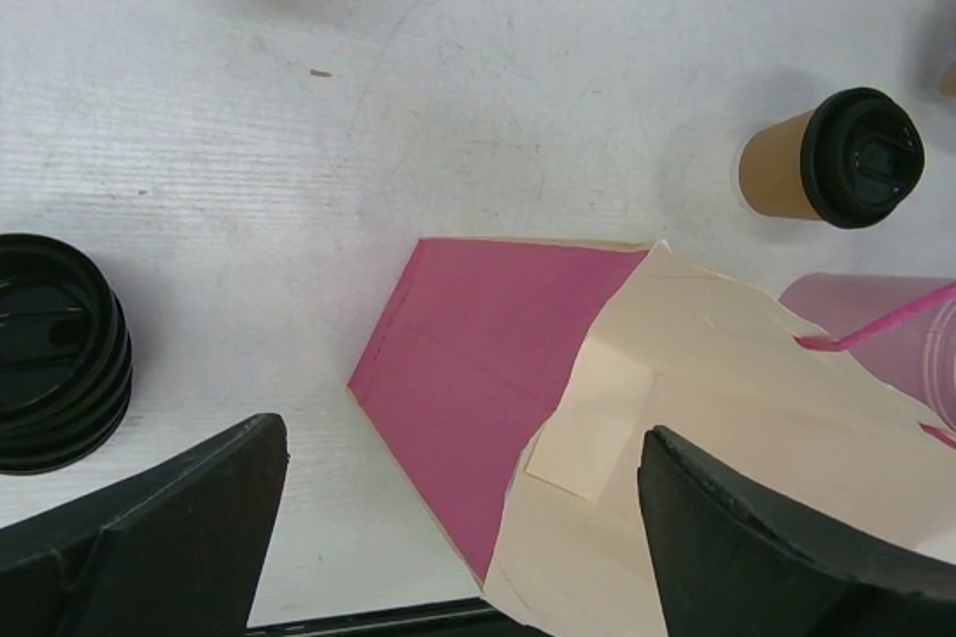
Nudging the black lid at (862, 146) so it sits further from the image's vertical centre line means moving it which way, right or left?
Right

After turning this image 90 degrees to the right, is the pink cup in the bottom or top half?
Bottom

